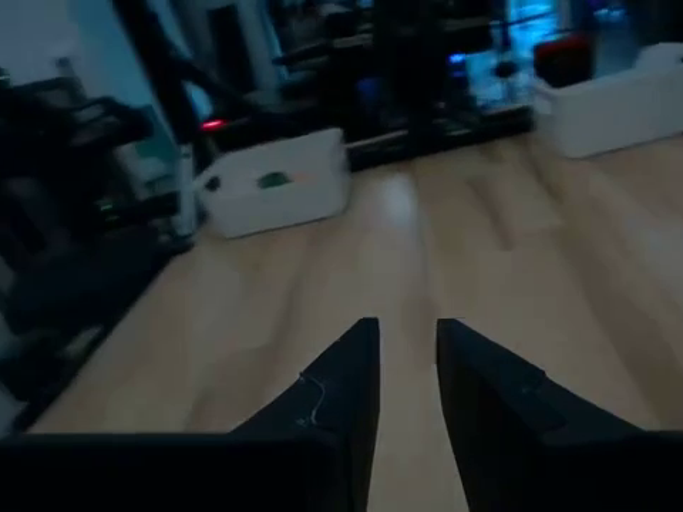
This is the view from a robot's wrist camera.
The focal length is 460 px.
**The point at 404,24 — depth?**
~51.4 centimetres.

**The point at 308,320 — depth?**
~41.0 centimetres.

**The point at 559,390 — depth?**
~6.9 centimetres.

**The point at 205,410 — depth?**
~34.6 centimetres.

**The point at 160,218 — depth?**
~77.9 centimetres.

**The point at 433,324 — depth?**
~35.5 centimetres.

